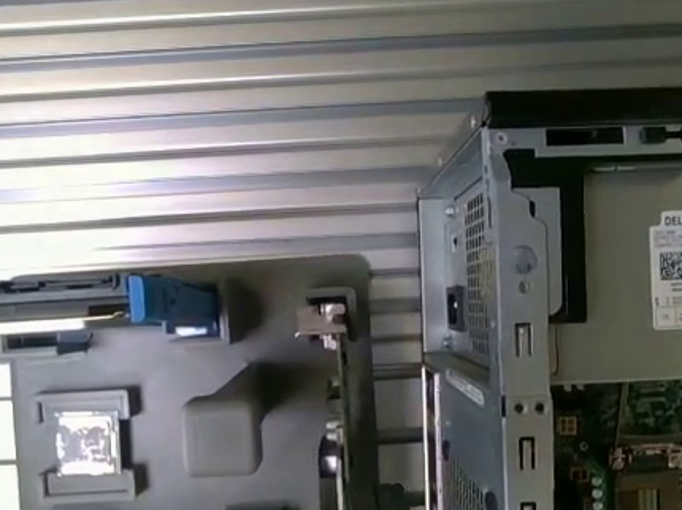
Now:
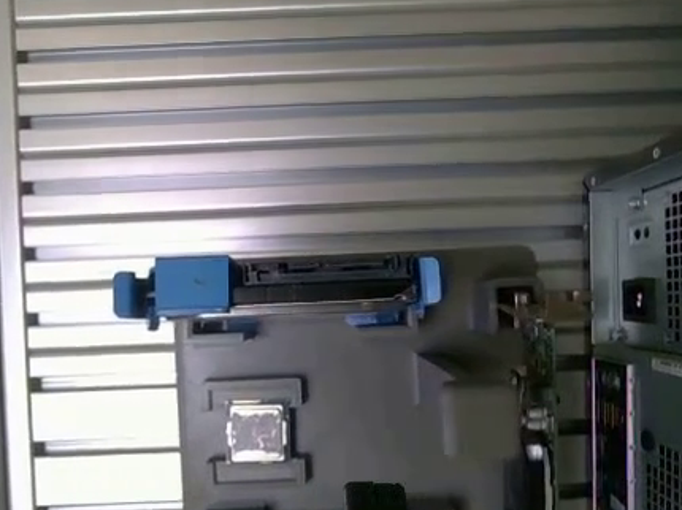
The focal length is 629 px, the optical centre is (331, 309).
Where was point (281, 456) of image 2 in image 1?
[111, 468]
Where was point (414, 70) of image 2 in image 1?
[244, 81]
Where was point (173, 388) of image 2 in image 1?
[9, 401]
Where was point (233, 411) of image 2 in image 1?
[62, 423]
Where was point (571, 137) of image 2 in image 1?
[403, 144]
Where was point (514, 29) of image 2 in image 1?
[344, 37]
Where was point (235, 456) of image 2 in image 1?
[65, 469]
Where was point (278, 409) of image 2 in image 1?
[106, 421]
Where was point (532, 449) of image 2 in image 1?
[329, 460]
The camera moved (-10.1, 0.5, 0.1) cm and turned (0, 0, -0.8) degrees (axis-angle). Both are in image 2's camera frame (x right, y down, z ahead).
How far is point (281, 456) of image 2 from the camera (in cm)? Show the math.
In image 1: (111, 468)
Lens distortion: small
Without the rotation = (111, 468) rotated by (0, 0, 0.8) degrees = (109, 465)
Shift in x = 109 - 281 = -172 px
Pixels from centre = 109 - 331 = -222 px
Depth = (focal length * move right - pixels from centre * move ahead) / shift = (629 * (-10.1) - (-222) * 0.1) / (-172) = (-6352.9 - (-22.2)) / (-172) = -6330.7 / (-172) = 36.8 cm
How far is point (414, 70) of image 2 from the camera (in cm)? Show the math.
In image 1: (244, 81)
Lens distortion: small
Without the rotation = (244, 81) rotated by (0, 0, 0.8) degrees = (247, 80)
Shift in x = 247 - 414 = -167 px
Pixels from centre = 247 - 331 = -84 px
Depth = (focal length * move right - pixels from centre * move ahead) / shift = (629 * (-10.1) - (-84) * 0.1) / (-167) = (-6352.9 - (-8.4)) / (-167) = -6344.5 / (-167) = 38.0 cm
